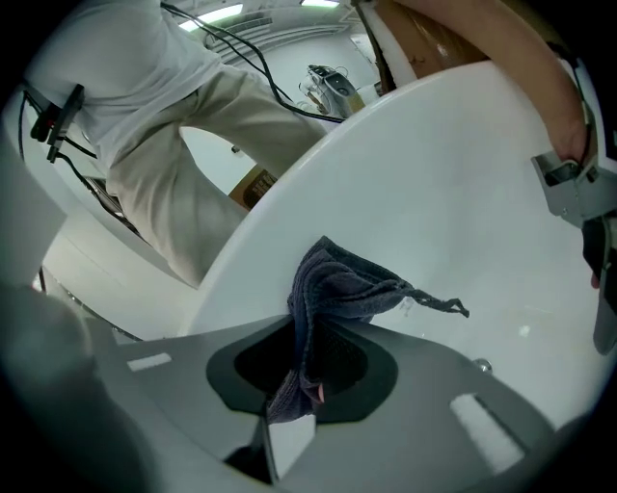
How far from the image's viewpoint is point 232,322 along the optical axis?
0.297 feet

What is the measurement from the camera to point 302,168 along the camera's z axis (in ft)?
0.308

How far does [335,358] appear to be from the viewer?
3.00 inches

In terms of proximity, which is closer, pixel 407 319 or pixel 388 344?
pixel 388 344

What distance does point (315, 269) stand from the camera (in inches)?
4.20

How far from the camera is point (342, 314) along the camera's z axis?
0.335ft

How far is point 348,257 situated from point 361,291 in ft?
0.091

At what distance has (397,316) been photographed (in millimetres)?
150

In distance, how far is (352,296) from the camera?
104 millimetres

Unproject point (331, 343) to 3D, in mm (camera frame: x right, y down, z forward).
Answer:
(14, 64, 82)

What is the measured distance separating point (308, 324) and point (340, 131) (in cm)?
14.5

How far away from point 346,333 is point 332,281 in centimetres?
3.9

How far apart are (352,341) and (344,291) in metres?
0.042

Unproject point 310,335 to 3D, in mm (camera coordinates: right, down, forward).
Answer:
(1, 67, 95)

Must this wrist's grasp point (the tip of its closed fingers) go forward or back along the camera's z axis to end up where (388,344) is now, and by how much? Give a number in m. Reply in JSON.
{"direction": "back", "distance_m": 0.049}

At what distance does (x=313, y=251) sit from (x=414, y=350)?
0.090 metres

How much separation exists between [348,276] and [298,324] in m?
0.051

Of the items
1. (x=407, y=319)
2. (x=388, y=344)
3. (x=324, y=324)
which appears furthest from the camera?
(x=407, y=319)

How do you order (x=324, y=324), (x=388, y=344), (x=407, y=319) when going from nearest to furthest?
(x=388, y=344)
(x=324, y=324)
(x=407, y=319)

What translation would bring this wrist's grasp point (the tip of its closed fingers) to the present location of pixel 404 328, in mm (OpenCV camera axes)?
(131, 59, 47)

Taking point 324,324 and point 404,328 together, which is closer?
point 324,324

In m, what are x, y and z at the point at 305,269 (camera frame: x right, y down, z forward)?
(-0.003, 0.020, 0.110)

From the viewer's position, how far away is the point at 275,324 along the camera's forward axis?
8.5 cm

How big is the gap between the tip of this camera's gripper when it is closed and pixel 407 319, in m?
0.147

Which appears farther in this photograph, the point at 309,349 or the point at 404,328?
the point at 404,328

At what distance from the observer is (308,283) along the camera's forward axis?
0.105m
